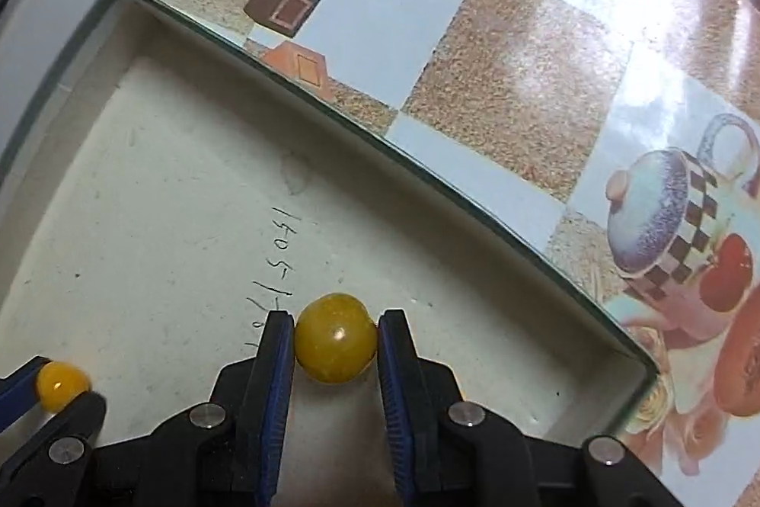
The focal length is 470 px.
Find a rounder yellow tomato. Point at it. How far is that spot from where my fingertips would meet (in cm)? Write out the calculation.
Where the fingertips would meet: at (337, 338), depth ~ 12.9 cm
Rounder yellow tomato: at (335, 338), depth ~ 11.7 cm
Ahead = object depth - fingertip depth = 11.7 - 12.9 = -1.2 cm
Right of the fingertips ~ -0.1 cm
Down from the fingertips ~ -0.3 cm
Total distance = sqrt(ahead**2 + right**2 + down**2) = sqrt((-1.2)**2 + (-0.1)**2 + (-0.3)**2) = 1.2 cm
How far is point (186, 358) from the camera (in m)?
0.153
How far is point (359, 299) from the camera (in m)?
0.141
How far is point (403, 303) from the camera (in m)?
0.137
